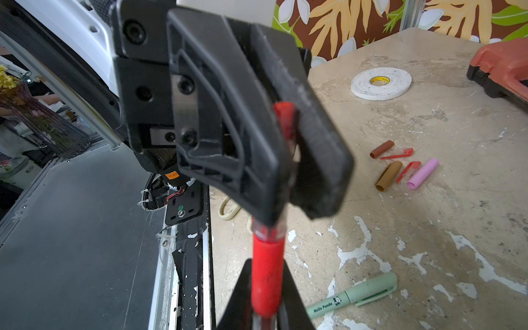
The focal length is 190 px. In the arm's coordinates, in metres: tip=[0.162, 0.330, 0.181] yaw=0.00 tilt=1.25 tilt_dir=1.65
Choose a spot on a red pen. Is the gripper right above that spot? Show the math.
Red pen: at (267, 257)
Spot straight below the gripper: (298, 318)
Error right in the image: about 0.013 m (measured in the arm's xy plane; from this camera angle, the point appears left of the landing spot)
Error up in the image: about -0.010 m (measured in the arm's xy plane; from this camera angle, the point appears above the landing spot)
Image right, in the arm's axes = (cos(yaw), sin(yaw)) = (cos(0.00), sin(0.00)) = (1.000, 0.000)
Image up, in the arm's axes = (-sin(yaw), cos(yaw)) = (0.000, 1.000)
Move = error right * image right + error up * image up = 0.013 * (1.000, 0.000) + (-0.010) * (0.000, 1.000) = (0.013, -0.010) m
New position = tip + move = (0.162, 0.330) + (0.013, -0.010) = (0.175, 0.320) m
Distance to move = sqrt(0.013^2 + (-0.010)^2) = 0.016 m
Lined up (within 0.02 m)? 0.016 < 0.02, so yes
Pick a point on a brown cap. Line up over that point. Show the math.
Brown cap: at (381, 149)
Spot straight below the gripper: (298, 318)
Error right in the image: about 0.173 m
Error up in the image: about 0.206 m
Image right, in the arm's axes = (cos(yaw), sin(yaw)) = (cos(0.00), sin(0.00)) = (1.000, 0.000)
Image up, in the arm's axes = (-sin(yaw), cos(yaw)) = (0.000, 1.000)
Move = error right * image right + error up * image up = 0.173 * (1.000, 0.000) + 0.206 * (0.000, 1.000) = (0.173, 0.206) m
New position = tip + move = (0.162, 0.330) + (0.173, 0.206) = (0.335, 0.536) m
Distance to move = sqrt(0.173^2 + 0.206^2) = 0.269 m
Lined up already (within 0.02 m)? 0.269 >= 0.02, so no
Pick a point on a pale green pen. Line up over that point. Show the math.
Pale green pen: at (329, 304)
Spot straight below the gripper: (298, 318)
Error right in the image: about 0.037 m
Error up in the image: about 0.009 m
Image right, in the arm's axes = (cos(yaw), sin(yaw)) = (cos(0.00), sin(0.00)) = (1.000, 0.000)
Image up, in the arm's axes = (-sin(yaw), cos(yaw)) = (0.000, 1.000)
Move = error right * image right + error up * image up = 0.037 * (1.000, 0.000) + 0.009 * (0.000, 1.000) = (0.037, 0.009) m
New position = tip + move = (0.162, 0.330) + (0.037, 0.009) = (0.199, 0.339) m
Distance to move = sqrt(0.037^2 + 0.009^2) = 0.038 m
Lined up already (within 0.02 m)? 0.038 >= 0.02, so no
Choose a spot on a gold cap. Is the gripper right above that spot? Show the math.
Gold cap: at (388, 175)
Spot straight below the gripper: (298, 318)
Error right in the image: about 0.161 m
Error up in the image: about 0.154 m
Image right, in the arm's axes = (cos(yaw), sin(yaw)) = (cos(0.00), sin(0.00)) = (1.000, 0.000)
Image up, in the arm's axes = (-sin(yaw), cos(yaw)) = (0.000, 1.000)
Move = error right * image right + error up * image up = 0.161 * (1.000, 0.000) + 0.154 * (0.000, 1.000) = (0.161, 0.154) m
New position = tip + move = (0.162, 0.330) + (0.161, 0.154) = (0.323, 0.484) m
Distance to move = sqrt(0.161^2 + 0.154^2) = 0.223 m
Lined up (within 0.02 m)? 0.223 >= 0.02, so no
